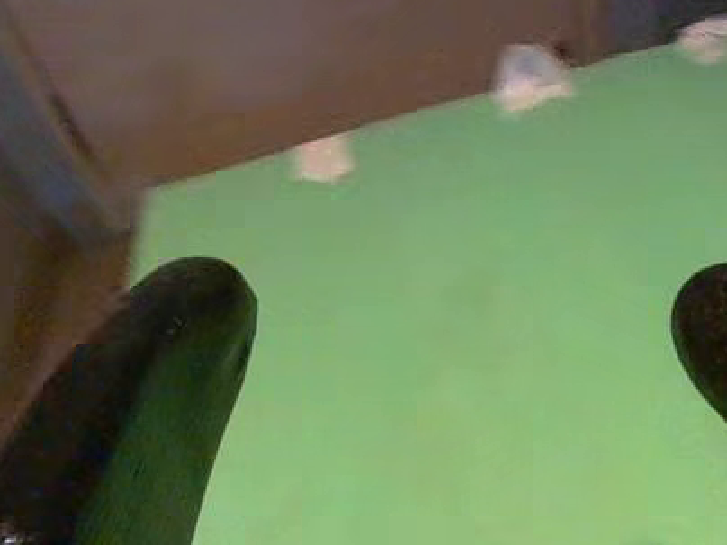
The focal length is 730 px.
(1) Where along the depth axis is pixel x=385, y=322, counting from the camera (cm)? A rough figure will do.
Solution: 34cm
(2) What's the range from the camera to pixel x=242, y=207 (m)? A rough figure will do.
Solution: 0.44m
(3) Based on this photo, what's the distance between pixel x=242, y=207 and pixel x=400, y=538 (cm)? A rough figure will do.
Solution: 24cm
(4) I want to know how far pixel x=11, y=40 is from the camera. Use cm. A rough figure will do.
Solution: 112cm
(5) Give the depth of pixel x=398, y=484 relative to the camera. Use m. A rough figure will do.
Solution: 0.28m
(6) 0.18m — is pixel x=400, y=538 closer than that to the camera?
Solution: No
